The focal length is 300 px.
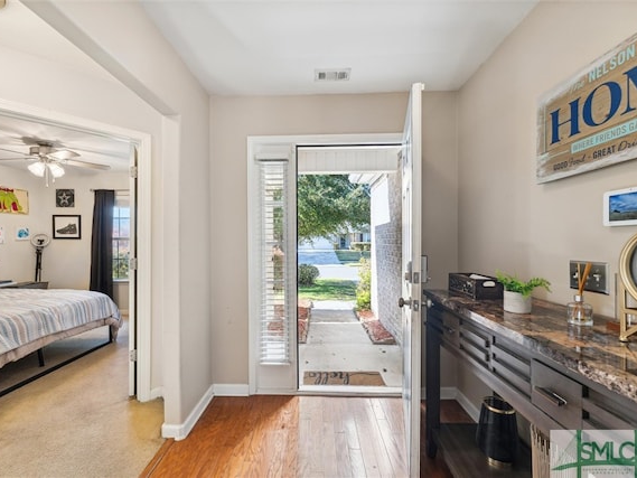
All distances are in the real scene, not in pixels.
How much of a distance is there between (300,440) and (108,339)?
130 inches

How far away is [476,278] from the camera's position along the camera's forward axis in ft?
5.35

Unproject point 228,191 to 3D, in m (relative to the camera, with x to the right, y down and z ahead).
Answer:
(-0.77, -0.40, 2.54)

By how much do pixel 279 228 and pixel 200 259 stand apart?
0.68 metres

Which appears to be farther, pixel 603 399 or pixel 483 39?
pixel 483 39

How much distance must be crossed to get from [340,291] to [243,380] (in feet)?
11.3

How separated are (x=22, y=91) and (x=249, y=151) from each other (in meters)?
1.52

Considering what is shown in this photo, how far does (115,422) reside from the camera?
216 centimetres

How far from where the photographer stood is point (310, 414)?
7.46ft

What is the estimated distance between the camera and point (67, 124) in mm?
2105

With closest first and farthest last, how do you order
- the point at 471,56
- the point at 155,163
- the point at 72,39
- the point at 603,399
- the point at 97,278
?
the point at 603,399 < the point at 72,39 < the point at 471,56 < the point at 155,163 < the point at 97,278

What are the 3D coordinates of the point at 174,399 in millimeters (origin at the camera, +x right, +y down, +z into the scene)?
(-968, 1068, 1980)

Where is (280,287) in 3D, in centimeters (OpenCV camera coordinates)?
(-33, 41, 258)

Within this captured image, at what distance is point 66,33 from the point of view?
3.77 ft

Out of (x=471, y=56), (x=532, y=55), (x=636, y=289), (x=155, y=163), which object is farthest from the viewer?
(x=155, y=163)

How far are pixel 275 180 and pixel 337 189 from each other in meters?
3.29

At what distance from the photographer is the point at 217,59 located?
6.69 feet

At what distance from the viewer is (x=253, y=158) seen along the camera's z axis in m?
2.55

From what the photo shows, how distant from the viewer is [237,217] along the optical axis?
2.55m

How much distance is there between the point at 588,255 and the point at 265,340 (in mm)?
2173

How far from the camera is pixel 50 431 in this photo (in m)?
2.03

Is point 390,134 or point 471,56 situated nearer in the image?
point 471,56
